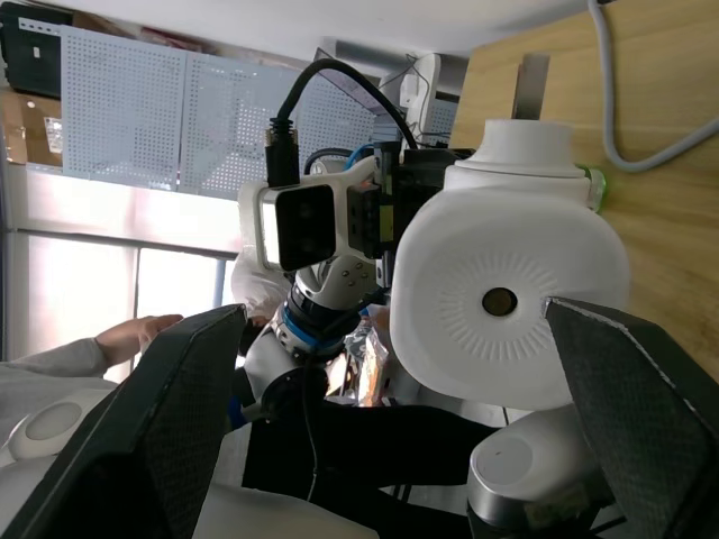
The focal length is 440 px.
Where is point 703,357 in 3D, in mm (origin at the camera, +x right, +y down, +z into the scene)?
(213, 51, 264)

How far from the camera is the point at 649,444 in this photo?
0.220 feet

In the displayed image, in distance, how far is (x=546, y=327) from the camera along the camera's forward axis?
0.356 feet

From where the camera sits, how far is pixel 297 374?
39.3 centimetres

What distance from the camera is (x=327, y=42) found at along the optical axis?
0.962 meters

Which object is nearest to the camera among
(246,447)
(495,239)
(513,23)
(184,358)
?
(184,358)

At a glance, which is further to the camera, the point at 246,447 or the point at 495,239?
the point at 246,447

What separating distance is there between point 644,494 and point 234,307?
0.278 ft

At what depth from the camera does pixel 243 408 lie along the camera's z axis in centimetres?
40.5

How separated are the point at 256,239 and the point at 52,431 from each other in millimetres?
225

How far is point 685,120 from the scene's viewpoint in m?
0.294

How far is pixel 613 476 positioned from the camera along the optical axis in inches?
3.02

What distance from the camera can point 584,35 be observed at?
0.405 metres

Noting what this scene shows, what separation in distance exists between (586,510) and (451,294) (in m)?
0.378

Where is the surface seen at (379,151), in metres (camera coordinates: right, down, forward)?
(0.012, -0.063, 0.228)

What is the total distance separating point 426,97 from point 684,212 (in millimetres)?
682

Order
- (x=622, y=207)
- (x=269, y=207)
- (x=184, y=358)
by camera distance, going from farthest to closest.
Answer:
(x=622, y=207) > (x=269, y=207) > (x=184, y=358)

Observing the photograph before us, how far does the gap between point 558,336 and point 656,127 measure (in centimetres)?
30.7

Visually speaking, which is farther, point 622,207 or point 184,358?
point 622,207

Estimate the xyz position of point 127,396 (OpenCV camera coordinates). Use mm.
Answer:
(-34, 18, 64)

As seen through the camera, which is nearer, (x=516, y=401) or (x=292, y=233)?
(x=516, y=401)

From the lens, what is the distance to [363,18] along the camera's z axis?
70.0 cm
